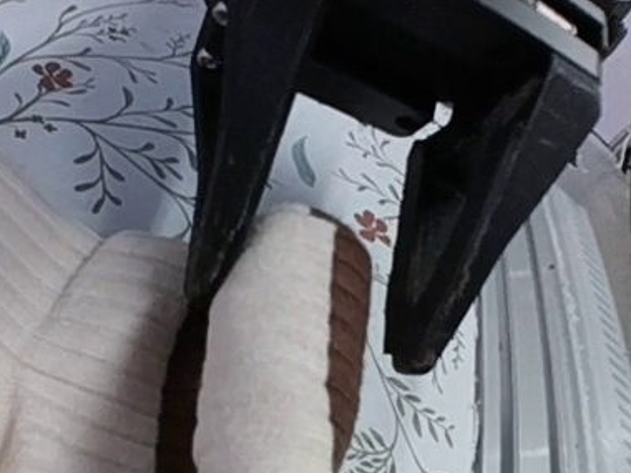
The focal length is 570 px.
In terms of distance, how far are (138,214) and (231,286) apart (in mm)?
67

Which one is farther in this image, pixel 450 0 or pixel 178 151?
pixel 178 151

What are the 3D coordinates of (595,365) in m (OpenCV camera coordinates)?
(0.145, 0.066, 0.264)

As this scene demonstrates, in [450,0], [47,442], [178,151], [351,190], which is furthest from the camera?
[351,190]

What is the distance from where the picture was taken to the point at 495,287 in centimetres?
25.2

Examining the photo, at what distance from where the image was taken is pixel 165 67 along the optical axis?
0.212 meters

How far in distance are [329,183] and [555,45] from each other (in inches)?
4.74

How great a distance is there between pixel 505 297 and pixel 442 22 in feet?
0.536

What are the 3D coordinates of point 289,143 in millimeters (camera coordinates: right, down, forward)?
(-10, -38, 228)

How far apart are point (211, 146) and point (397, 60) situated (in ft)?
0.187

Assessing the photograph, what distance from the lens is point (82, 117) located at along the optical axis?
0.167m

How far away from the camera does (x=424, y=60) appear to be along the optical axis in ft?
0.477

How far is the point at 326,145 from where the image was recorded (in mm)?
243

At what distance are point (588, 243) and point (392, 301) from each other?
296mm

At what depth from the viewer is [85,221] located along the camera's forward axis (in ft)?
0.468

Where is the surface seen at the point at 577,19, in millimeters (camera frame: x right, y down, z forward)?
(69, -56, 131)

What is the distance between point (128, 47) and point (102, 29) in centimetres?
1.4

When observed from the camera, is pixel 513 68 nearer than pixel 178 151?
Yes

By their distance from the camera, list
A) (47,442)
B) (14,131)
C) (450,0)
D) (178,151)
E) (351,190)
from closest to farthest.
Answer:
1. (47,442)
2. (450,0)
3. (14,131)
4. (178,151)
5. (351,190)

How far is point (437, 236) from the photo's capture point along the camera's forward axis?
0.479ft

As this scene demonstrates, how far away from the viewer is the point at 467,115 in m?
0.150

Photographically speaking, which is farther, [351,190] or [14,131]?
[351,190]

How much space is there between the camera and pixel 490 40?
122 millimetres
